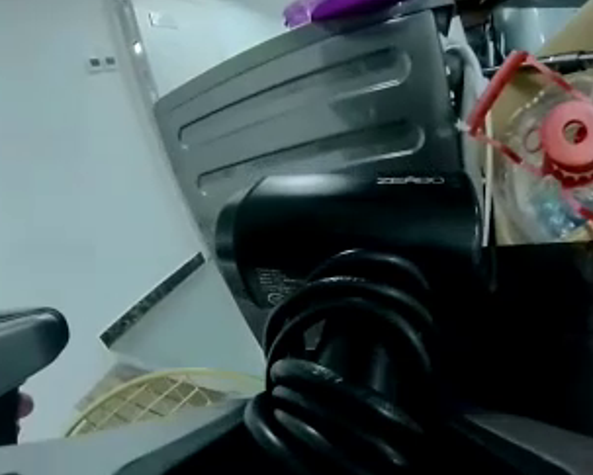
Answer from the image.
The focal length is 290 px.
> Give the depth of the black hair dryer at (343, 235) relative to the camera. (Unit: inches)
4.4 inches.
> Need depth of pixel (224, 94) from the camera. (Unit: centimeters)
45.5 centimeters.
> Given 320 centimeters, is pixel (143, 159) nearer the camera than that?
Yes.
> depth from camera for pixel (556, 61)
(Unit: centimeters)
39.4 centimeters.
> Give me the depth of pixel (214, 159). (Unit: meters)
0.522 meters.
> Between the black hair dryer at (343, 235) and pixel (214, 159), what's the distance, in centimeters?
46.3 centimeters.
